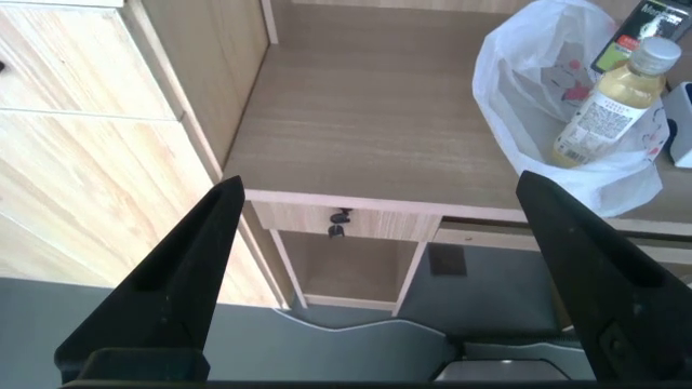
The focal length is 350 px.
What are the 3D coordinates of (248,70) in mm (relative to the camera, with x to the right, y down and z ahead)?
(-151, -209, 572)

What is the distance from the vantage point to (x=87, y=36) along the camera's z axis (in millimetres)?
319

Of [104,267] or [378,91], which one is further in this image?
[104,267]

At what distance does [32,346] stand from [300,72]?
112.6 cm

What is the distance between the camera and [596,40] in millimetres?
532

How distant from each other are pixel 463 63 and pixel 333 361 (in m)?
0.823

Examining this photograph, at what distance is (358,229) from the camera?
574 mm

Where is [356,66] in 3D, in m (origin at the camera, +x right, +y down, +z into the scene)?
(0.023, -0.236, 0.626)

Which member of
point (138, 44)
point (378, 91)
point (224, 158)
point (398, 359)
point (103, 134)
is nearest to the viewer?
point (138, 44)

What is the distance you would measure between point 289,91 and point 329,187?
0.205 metres

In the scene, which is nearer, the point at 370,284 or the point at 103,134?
the point at 103,134

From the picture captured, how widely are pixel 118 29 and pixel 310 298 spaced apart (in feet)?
2.791

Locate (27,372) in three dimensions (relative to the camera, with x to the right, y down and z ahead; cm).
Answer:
(-87.6, 47.0, 101.0)

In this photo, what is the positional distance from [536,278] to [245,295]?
35.33 inches

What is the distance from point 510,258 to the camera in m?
1.191

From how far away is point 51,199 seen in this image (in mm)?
593

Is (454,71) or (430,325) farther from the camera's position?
(430,325)

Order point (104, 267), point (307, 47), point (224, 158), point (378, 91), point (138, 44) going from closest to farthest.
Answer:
point (138, 44), point (224, 158), point (378, 91), point (307, 47), point (104, 267)

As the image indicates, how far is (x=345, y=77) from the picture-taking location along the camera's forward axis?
2.005 feet

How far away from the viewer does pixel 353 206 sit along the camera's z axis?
489mm

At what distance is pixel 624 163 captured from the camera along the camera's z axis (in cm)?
41.3

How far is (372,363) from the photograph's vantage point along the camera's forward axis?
1.008 m

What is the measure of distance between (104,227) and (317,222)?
414 millimetres
